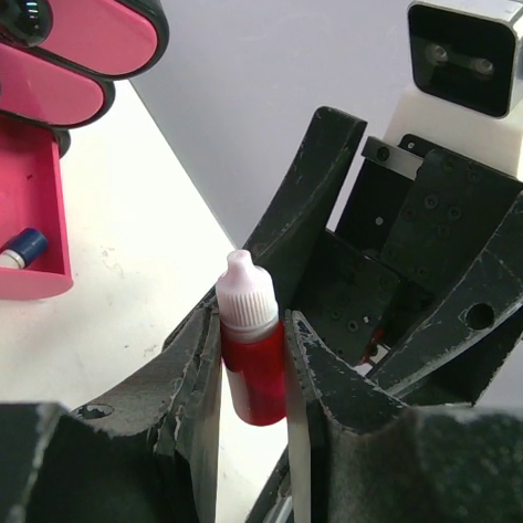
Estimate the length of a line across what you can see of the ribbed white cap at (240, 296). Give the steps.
Real size ≈ 1.5 cm
Edge pixels: (218, 301), (273, 290)
Size in pixels = sqrt((273 - 218)^2 + (301 - 290)^2) = 56 px
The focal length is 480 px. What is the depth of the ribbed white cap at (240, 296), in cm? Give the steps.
Distance = focal length * real size / size in pixels = 480 * 1.5 / 56 = 12.9 cm
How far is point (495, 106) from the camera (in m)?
0.17
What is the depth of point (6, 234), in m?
0.34
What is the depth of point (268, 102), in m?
0.59
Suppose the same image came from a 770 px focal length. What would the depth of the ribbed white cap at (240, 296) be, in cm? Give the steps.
Distance = focal length * real size / size in pixels = 770 * 1.5 / 56 = 20.6 cm
